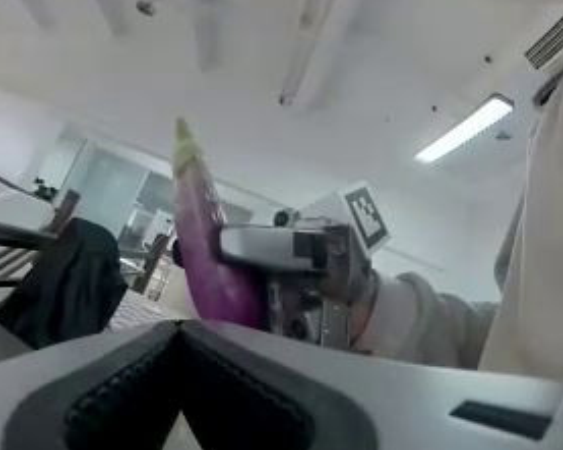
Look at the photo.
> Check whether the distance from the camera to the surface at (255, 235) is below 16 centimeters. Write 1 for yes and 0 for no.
0
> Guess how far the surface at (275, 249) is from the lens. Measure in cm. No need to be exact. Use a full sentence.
Measured from the camera, the surface at (275, 249) is 23 centimeters away.
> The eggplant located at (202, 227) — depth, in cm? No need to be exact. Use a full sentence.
In this image, the depth of the eggplant located at (202, 227) is roughly 22 centimeters.
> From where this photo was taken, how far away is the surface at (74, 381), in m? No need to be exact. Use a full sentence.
The z-distance from the camera to the surface at (74, 381) is 0.06 meters.
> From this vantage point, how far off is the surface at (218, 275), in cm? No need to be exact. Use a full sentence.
The surface at (218, 275) has a depth from the camera of 22 centimeters.
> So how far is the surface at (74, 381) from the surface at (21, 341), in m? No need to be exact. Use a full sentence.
The Euclidean distance from the surface at (74, 381) to the surface at (21, 341) measures 1.05 meters.
